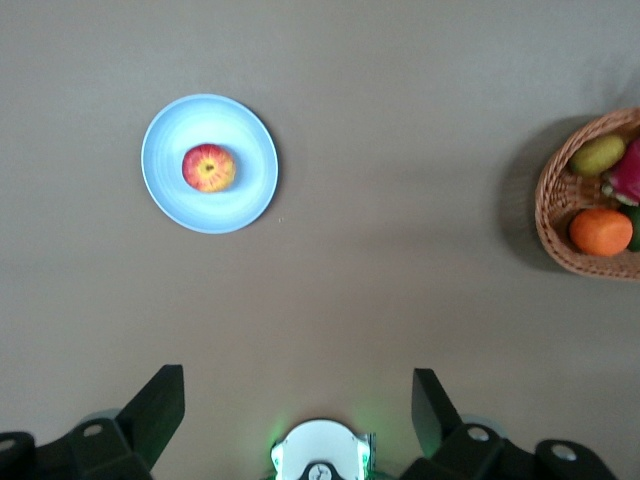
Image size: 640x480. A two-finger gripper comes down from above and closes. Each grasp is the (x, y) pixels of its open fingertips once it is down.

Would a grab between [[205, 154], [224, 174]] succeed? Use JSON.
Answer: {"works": false, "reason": "too_narrow"}

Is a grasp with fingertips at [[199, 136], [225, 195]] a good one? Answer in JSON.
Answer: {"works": true}

